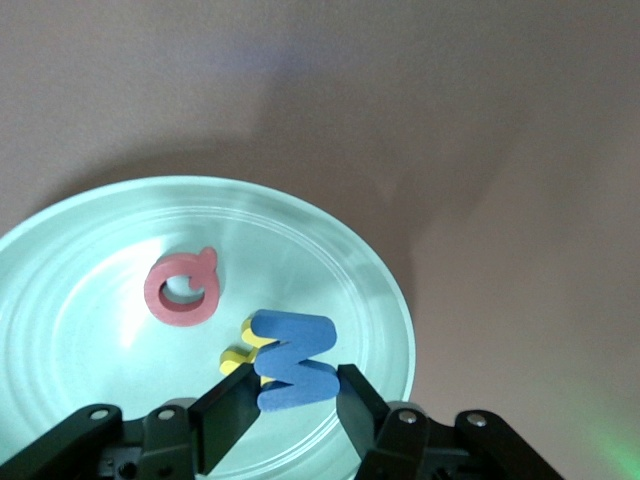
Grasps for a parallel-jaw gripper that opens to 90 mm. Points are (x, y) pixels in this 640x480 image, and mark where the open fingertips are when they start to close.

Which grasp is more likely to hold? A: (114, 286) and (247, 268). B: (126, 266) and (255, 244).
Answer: A

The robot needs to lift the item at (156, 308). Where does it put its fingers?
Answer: [[119, 271], [242, 302]]

